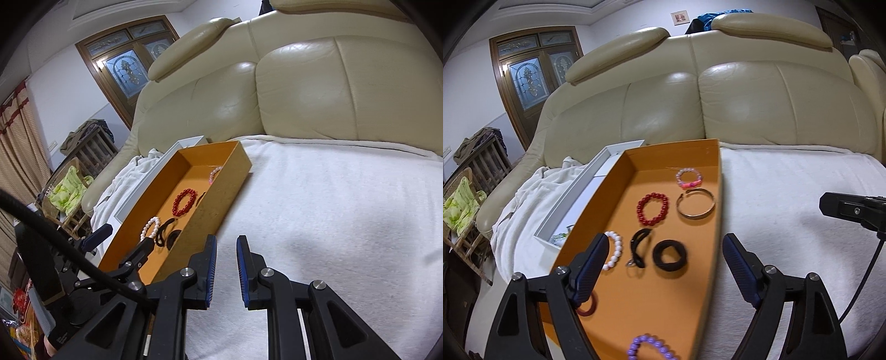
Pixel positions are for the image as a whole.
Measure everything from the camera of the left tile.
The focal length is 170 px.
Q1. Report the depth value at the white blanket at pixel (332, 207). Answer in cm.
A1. Close to 19.7 centimeters.

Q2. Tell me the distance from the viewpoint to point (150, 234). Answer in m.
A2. 0.348 meters, roughly.

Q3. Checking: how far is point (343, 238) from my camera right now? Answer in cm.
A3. It's roughly 16.2 centimeters from the lens.

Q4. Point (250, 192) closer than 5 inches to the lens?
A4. No.

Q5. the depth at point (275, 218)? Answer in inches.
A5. Somewhere near 9.1 inches.

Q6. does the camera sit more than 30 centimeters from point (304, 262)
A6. No.

